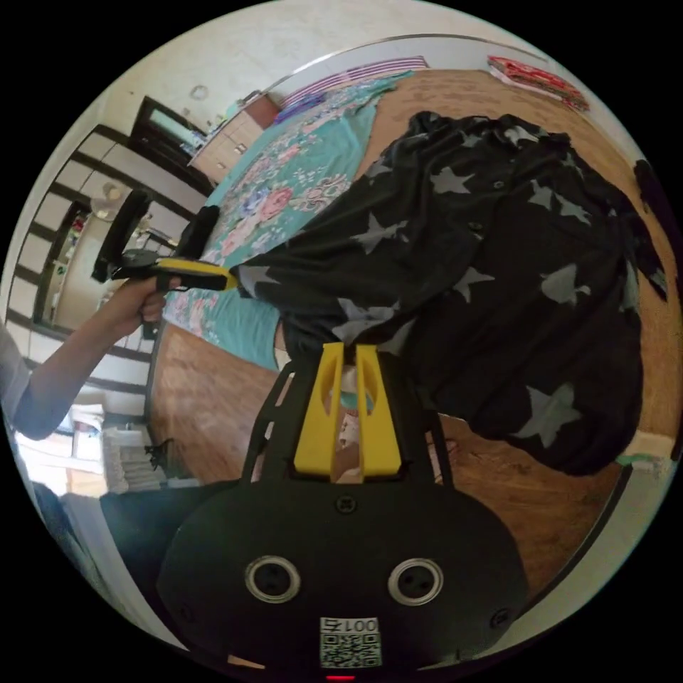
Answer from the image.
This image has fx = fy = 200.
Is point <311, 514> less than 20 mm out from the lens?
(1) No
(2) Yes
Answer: (1) No
